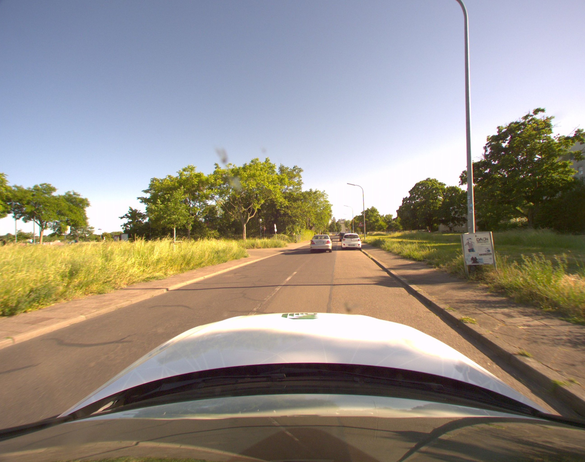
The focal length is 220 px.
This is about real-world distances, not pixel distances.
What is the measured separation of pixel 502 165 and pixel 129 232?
49.9 metres

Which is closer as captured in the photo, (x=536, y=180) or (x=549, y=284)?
(x=549, y=284)

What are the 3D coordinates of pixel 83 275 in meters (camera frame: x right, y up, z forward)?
(-6.10, -1.28, 6.26)

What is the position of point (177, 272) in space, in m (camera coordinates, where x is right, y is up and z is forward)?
(-5.22, -1.84, 9.56)

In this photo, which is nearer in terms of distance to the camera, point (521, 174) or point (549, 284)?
point (549, 284)

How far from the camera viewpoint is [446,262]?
8691 mm

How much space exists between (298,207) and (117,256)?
1235 inches

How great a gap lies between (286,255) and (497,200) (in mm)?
21881

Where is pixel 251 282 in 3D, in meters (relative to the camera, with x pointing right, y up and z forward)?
(-1.52, -1.75, 7.30)

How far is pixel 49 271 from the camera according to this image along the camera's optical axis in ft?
21.5

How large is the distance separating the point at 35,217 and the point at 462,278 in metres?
43.5

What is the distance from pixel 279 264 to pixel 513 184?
23.4 meters

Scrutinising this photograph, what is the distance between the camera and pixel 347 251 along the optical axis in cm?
1883

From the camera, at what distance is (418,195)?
62.9 meters

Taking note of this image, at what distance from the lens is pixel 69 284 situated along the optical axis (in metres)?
5.96

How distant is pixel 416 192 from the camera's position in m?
63.6

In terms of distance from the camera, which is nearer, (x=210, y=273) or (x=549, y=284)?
(x=549, y=284)

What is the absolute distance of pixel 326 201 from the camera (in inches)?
2305

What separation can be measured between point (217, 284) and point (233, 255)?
724 cm

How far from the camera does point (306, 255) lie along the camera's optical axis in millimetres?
16022

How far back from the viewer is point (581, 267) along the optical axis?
5.82m

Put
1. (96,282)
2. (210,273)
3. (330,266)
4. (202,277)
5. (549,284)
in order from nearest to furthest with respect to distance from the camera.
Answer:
(549,284)
(96,282)
(202,277)
(210,273)
(330,266)

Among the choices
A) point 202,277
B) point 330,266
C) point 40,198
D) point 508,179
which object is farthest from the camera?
point 40,198
